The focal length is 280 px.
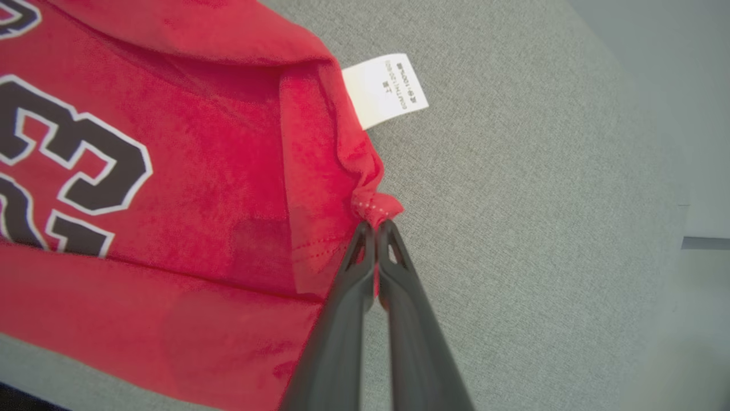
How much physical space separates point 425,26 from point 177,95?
165 mm

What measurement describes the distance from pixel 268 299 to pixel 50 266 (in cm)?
10.1

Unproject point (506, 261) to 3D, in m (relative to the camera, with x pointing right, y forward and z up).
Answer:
(0.109, 0.215, -0.044)

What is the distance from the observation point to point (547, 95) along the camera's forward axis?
235mm

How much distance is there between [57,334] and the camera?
12.9cm

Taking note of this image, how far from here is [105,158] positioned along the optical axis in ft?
0.439

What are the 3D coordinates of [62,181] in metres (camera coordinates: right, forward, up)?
(-0.145, 0.129, 0.011)

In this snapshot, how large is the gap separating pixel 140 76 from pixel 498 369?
0.998ft

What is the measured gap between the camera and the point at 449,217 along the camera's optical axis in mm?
199

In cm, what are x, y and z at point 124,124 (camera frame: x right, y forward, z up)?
(-12.0, 13.8, 4.0)

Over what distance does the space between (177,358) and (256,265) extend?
6.2 centimetres

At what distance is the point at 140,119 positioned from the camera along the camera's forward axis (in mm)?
141

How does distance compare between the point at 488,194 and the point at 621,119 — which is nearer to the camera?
the point at 488,194

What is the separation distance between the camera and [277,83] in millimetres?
156

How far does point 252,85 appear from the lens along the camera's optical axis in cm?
15.5

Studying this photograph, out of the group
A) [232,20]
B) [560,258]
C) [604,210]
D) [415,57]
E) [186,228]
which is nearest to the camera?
[232,20]

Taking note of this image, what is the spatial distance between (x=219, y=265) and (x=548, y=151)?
0.258 metres

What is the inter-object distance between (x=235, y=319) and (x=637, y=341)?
0.386 metres

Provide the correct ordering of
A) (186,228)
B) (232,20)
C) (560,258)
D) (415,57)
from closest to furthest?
(232,20) → (186,228) → (415,57) → (560,258)

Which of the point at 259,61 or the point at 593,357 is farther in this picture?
the point at 593,357

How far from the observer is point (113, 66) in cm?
13.6

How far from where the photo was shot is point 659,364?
0.974 feet
